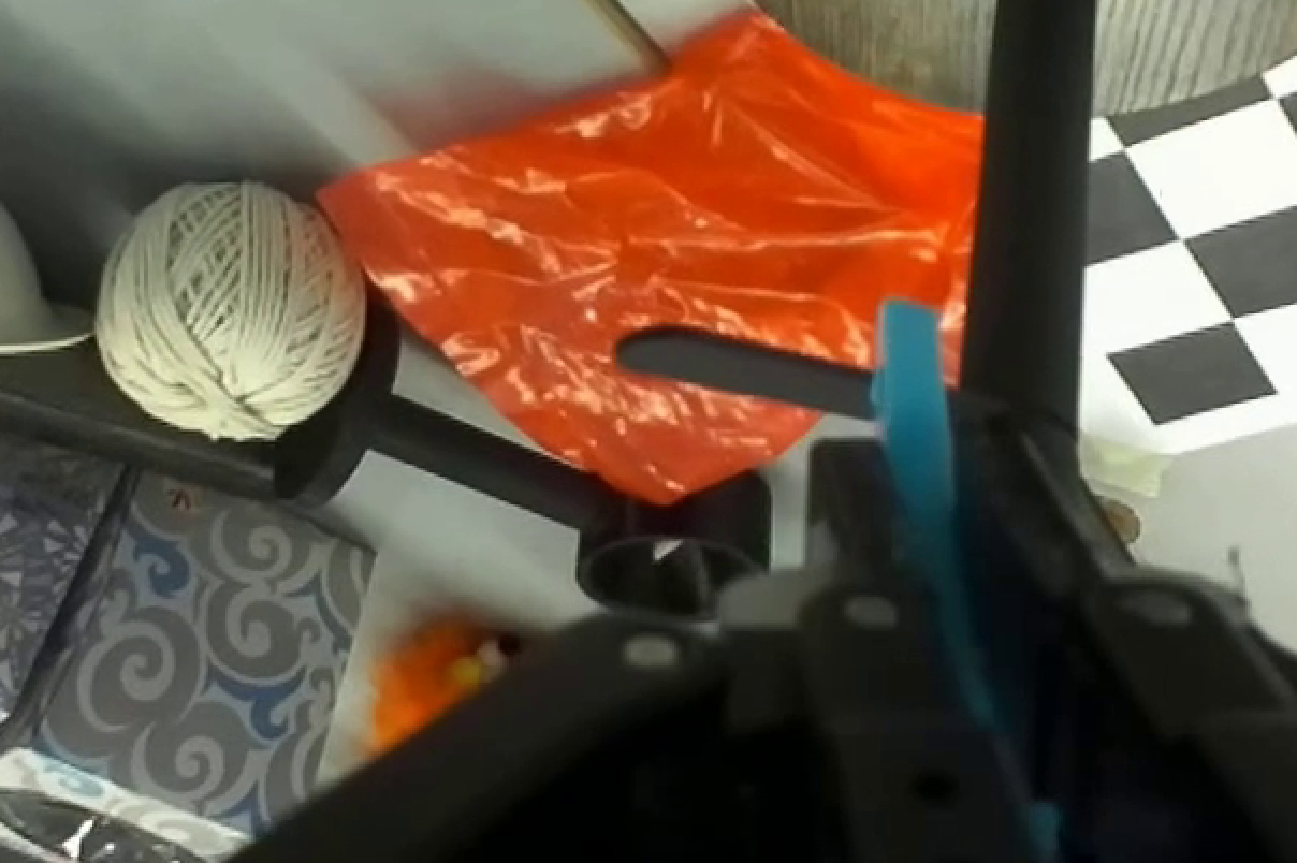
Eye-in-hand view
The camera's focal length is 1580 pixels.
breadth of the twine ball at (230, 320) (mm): 76
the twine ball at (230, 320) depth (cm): 45.2
